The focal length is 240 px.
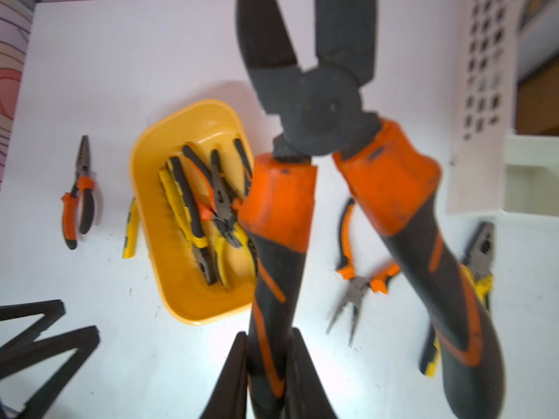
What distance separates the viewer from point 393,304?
0.301 meters

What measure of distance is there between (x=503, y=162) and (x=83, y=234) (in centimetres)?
57.2

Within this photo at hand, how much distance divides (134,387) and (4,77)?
0.615 metres

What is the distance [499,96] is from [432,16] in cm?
17.6

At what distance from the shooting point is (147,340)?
356mm

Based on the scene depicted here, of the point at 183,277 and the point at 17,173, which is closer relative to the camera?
the point at 183,277

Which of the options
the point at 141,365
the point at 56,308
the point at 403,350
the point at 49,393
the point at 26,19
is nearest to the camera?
the point at 49,393

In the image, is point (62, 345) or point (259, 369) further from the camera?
point (62, 345)

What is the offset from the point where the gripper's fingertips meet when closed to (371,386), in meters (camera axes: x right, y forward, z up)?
(0.117, 0.202, -0.156)

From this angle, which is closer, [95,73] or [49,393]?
[49,393]

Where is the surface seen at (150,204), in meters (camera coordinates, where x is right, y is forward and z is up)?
(-0.179, 0.320, 0.007)

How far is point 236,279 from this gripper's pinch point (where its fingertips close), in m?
0.253

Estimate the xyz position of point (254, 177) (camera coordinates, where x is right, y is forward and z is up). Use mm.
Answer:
(-7, 65, 8)

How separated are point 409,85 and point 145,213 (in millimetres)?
388

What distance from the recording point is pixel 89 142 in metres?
0.409

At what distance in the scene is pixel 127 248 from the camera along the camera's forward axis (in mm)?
359

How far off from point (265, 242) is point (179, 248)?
0.314 meters

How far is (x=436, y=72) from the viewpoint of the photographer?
0.316 m

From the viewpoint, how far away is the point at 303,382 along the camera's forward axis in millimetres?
62

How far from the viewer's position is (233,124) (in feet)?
1.090

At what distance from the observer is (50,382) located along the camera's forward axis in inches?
6.73

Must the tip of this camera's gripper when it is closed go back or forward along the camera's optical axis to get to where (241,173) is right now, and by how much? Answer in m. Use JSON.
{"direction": "forward", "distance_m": 0.254}

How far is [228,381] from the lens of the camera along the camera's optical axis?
0.063 metres

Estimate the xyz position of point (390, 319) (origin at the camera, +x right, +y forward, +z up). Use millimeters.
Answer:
(138, 300, -129)

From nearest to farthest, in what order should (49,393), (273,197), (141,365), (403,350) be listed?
(273,197) → (49,393) → (403,350) → (141,365)

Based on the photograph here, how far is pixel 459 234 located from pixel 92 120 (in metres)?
0.597

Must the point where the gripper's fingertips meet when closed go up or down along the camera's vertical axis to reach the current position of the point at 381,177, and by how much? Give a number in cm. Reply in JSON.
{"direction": "up", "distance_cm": 5.8}
